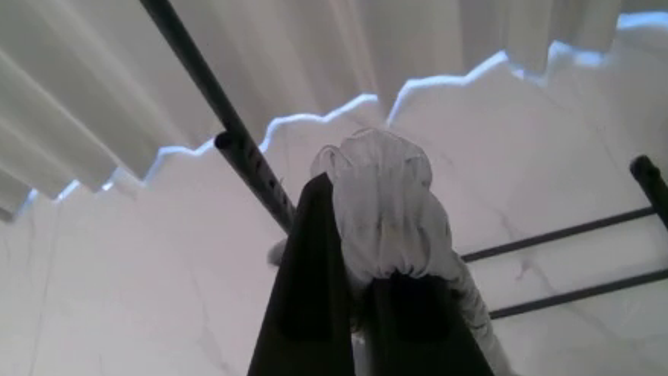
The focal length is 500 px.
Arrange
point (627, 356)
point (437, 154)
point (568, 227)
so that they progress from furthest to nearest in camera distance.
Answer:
1. point (437, 154)
2. point (568, 227)
3. point (627, 356)

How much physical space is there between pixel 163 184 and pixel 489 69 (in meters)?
1.044

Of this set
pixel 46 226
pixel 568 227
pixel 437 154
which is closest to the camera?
pixel 568 227

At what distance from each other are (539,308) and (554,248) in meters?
0.148

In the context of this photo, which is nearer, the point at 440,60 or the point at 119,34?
the point at 119,34

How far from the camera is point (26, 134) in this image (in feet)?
4.376

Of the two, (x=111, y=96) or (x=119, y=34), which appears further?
(x=111, y=96)

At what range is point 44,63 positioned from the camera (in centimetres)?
119.6

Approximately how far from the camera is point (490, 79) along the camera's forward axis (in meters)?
1.439

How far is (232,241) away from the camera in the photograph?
137.6 cm

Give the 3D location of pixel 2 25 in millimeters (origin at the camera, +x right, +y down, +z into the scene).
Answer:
(-768, -378, 1093)

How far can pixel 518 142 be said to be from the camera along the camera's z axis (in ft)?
4.324

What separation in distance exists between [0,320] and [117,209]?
0.479 m

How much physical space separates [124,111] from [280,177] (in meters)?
0.498

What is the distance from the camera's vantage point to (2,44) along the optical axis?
44.02 inches

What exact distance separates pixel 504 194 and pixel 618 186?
0.826 feet

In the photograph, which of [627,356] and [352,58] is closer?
[627,356]

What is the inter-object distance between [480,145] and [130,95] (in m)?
0.975

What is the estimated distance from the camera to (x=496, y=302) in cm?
112.5

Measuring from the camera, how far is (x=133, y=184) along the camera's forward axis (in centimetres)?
156.2

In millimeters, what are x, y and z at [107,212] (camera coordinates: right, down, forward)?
(-725, 79, 1530)

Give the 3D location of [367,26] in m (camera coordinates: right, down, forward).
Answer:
(0.082, -0.397, 1.230)

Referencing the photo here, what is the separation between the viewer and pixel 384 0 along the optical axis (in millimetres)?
1213
